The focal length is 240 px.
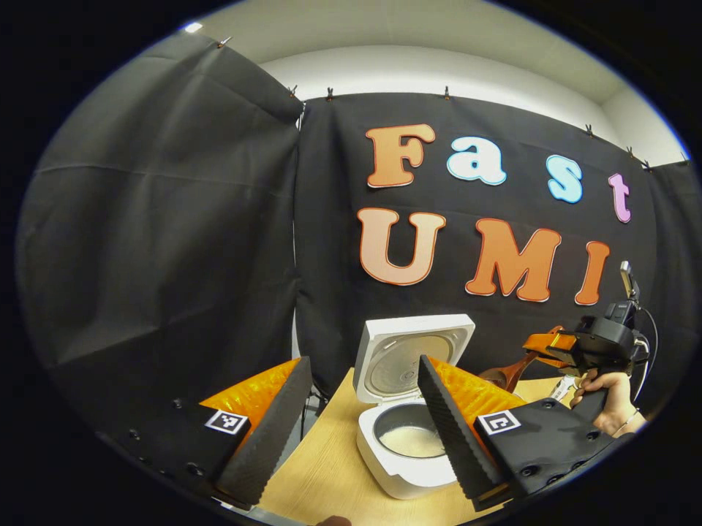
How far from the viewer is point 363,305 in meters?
0.936

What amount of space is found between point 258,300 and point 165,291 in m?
0.380

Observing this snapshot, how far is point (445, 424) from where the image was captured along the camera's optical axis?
79mm

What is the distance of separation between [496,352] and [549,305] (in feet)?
1.017

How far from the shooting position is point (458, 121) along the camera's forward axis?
729 millimetres

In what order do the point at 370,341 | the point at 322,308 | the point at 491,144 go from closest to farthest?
1. the point at 370,341
2. the point at 491,144
3. the point at 322,308

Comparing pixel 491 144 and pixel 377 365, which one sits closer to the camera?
pixel 377 365

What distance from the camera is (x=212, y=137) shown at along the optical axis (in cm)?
50.0

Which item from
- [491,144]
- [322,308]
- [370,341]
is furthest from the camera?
[322,308]

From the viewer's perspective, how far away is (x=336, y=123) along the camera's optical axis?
0.892 metres

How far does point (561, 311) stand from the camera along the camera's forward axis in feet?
2.107

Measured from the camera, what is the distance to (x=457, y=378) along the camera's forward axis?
0.353 ft

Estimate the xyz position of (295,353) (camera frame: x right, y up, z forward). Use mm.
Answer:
(-277, -496, 1039)

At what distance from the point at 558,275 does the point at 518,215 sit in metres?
0.324

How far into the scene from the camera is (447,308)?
31.47 inches

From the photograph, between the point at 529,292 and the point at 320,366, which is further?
the point at 320,366

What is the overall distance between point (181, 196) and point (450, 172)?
2.868 ft

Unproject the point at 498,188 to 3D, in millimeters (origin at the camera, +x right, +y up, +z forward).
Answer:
(548, 322, 712)

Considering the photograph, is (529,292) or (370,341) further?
(529,292)

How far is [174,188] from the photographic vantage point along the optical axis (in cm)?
42.7

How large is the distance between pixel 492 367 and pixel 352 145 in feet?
3.912

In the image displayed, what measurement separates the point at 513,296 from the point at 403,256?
1.535 ft

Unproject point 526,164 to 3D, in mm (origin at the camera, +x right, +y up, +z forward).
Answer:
(697, 457, 661)
